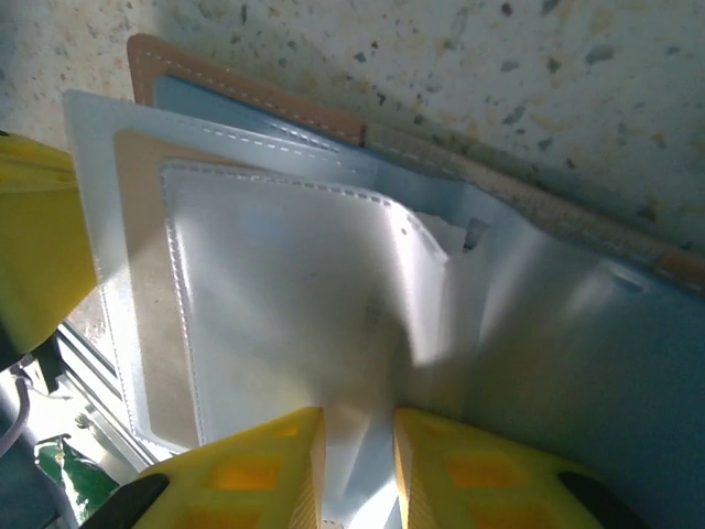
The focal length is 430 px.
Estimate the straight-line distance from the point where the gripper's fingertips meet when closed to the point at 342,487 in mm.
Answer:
18

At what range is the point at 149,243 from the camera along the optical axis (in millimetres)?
84

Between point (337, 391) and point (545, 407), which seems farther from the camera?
point (337, 391)

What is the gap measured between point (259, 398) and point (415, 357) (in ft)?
0.136

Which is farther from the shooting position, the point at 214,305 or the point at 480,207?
the point at 214,305

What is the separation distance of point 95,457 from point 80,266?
9.22 inches

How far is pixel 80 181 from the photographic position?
7.8cm

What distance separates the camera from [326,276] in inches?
2.93

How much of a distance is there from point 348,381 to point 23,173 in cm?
8.0

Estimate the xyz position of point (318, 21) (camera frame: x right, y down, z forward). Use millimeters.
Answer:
(-6, -40, 69)

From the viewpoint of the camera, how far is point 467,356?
2.78 inches

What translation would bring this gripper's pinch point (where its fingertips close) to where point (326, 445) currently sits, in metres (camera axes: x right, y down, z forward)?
(-0.008, 0.005, 0.004)

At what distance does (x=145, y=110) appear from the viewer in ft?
0.221

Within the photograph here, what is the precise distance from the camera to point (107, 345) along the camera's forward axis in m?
0.195

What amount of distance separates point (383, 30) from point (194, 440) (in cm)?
10.8

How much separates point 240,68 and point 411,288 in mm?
54

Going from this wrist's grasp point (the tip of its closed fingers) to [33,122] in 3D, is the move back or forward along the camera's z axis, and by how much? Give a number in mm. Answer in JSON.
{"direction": "forward", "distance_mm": 57}

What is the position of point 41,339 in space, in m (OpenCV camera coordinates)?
(-0.066, 0.015, 0.090)

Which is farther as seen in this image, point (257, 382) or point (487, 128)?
point (257, 382)

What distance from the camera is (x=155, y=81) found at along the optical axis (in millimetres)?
84

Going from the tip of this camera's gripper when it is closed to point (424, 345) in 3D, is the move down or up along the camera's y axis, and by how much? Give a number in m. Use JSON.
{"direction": "up", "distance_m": 0.022}

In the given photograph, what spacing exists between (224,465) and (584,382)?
0.057 metres

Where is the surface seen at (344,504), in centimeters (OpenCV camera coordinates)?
(-0.2, 5.6, 10.3)

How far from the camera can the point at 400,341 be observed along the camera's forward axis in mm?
75

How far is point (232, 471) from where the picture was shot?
2.78 inches
